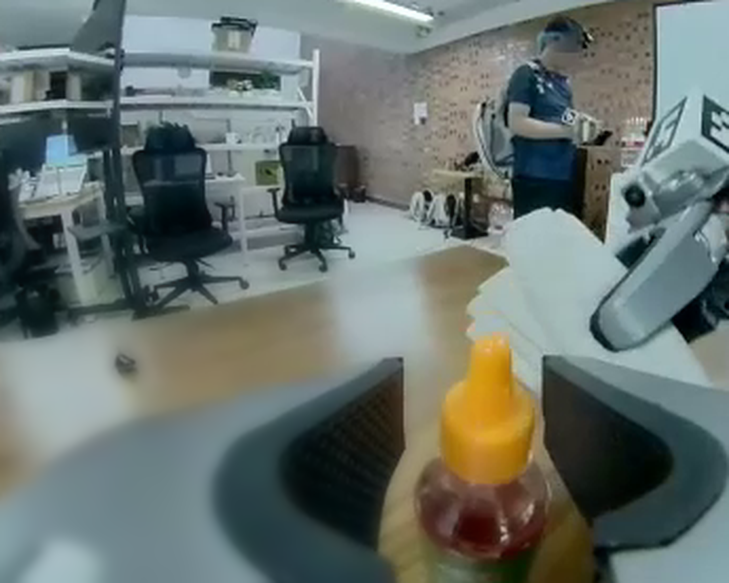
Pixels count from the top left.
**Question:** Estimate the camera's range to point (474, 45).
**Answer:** ~2.90 metres.

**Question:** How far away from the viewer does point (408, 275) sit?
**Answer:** ~0.58 metres.

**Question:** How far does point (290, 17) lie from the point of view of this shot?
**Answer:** ~2.93 metres.

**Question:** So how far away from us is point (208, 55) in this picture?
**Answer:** ~2.37 metres.

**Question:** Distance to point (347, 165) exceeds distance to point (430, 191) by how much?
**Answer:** ~1.72 metres.

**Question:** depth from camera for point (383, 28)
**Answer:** ~3.36 metres.

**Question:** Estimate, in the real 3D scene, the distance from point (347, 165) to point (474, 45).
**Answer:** ~3.15 metres.

